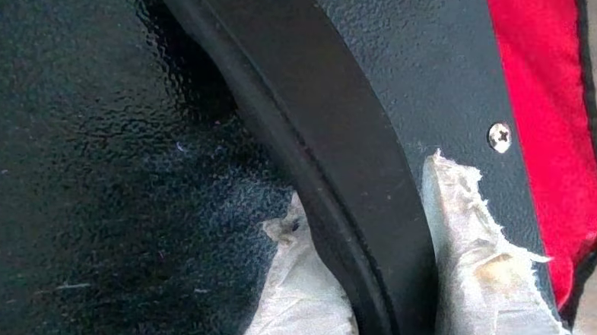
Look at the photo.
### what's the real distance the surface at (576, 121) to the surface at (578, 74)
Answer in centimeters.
3.4 cm.

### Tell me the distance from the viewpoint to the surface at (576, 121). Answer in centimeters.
34.5 cm.

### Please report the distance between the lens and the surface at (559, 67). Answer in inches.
13.3 in.

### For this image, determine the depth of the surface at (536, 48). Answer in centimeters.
33.1 cm.

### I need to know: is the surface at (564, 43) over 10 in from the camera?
Yes.

